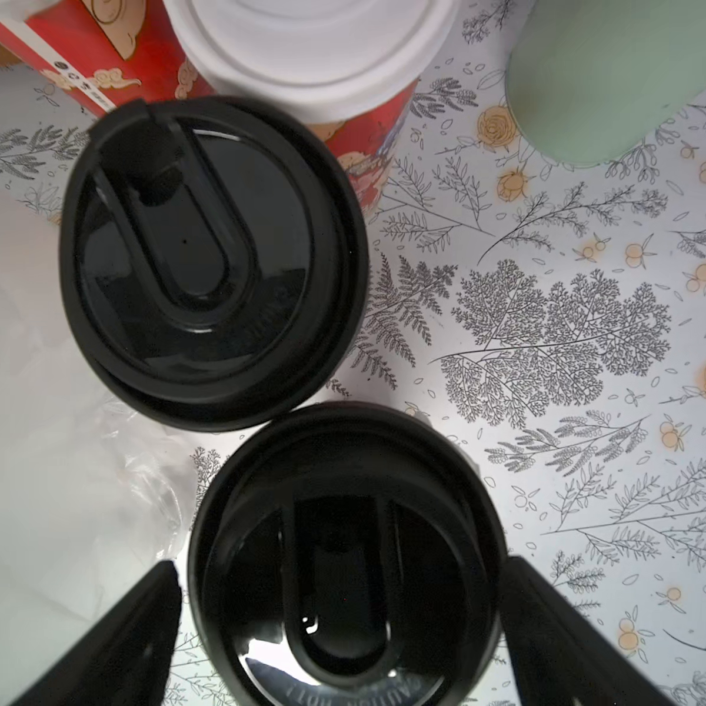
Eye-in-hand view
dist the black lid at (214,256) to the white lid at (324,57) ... 2.3 in
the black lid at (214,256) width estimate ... 3.2 in
